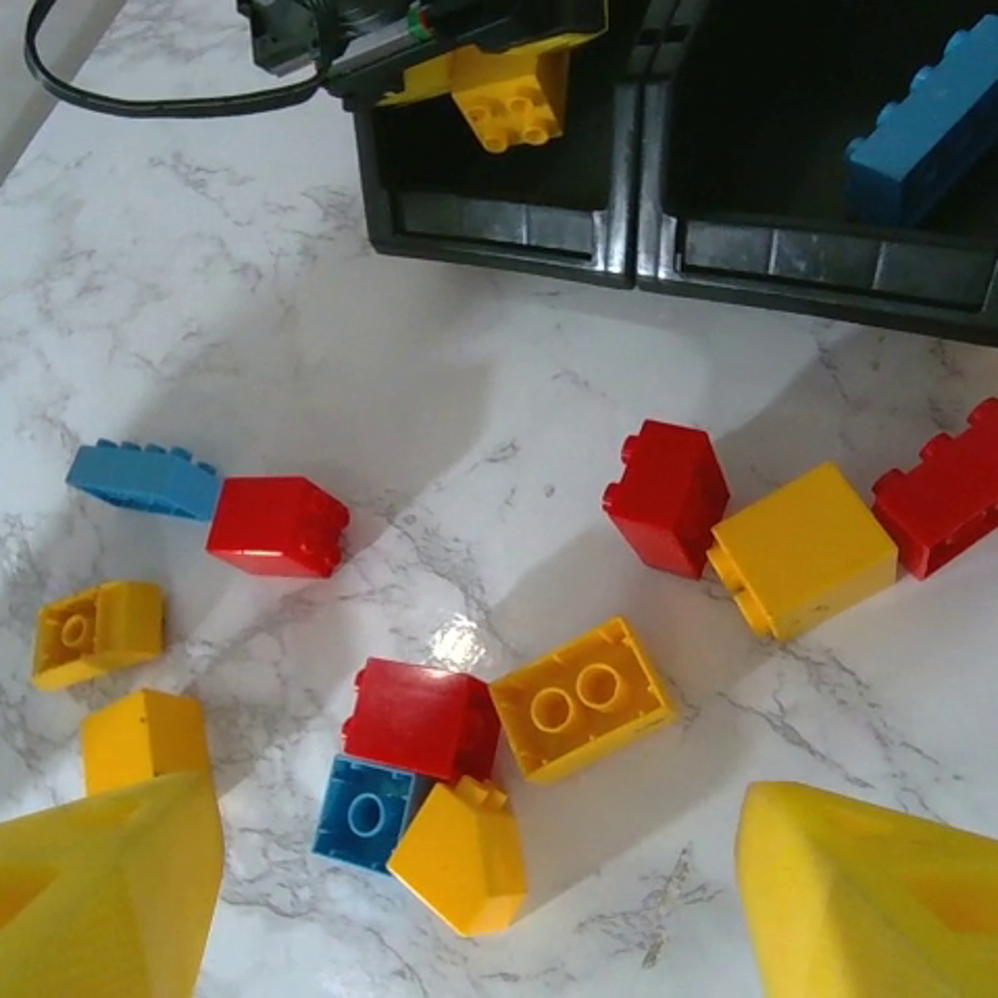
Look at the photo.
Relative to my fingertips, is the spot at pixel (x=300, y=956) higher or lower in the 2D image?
lower
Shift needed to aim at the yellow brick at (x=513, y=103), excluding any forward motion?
right 1.1 cm, up 8.1 cm
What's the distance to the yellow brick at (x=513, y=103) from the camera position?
about 29.2 cm
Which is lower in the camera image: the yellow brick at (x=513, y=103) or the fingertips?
the fingertips
